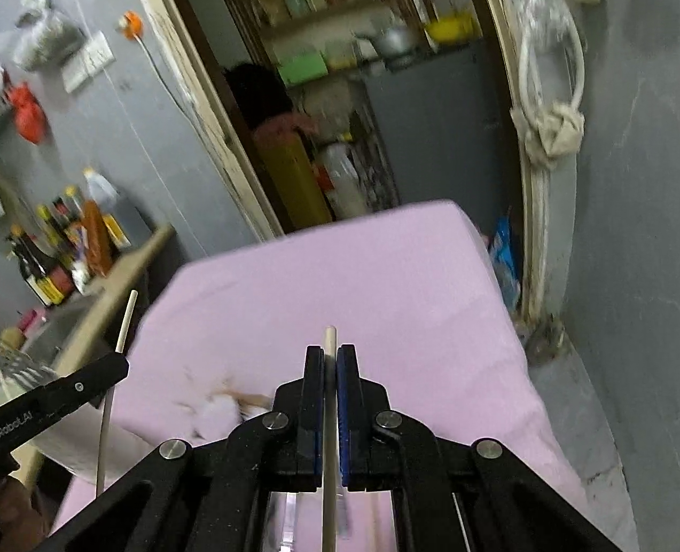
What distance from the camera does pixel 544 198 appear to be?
0.717 metres

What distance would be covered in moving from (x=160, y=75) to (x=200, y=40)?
0.138 m

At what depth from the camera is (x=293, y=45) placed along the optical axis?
5.084 ft

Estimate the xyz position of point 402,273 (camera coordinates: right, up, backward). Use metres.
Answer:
(0.067, 0.002, -0.346)

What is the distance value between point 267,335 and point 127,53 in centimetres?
70.3

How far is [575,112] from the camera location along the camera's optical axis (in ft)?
1.525

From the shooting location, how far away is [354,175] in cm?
160.4

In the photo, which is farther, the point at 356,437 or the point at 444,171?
the point at 444,171

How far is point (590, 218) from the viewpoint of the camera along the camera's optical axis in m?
0.651

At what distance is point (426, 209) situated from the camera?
1.403 feet

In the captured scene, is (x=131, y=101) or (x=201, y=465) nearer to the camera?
(x=201, y=465)

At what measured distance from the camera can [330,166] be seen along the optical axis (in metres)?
1.581

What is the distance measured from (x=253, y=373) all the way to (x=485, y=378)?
0.684ft

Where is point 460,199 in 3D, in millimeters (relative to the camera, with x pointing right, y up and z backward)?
(450, 283, -1146)

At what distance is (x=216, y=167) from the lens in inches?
27.18

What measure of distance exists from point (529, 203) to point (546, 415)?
750 millimetres

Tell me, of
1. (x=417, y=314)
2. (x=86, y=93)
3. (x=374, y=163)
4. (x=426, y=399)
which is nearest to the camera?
(x=426, y=399)

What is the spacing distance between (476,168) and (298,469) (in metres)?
1.203

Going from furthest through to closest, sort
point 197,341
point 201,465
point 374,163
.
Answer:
point 374,163 > point 197,341 > point 201,465

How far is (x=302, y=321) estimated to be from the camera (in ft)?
1.107

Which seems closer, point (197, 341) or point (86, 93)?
point (197, 341)

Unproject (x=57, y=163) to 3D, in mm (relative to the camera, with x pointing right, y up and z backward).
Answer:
(-792, 319, -628)
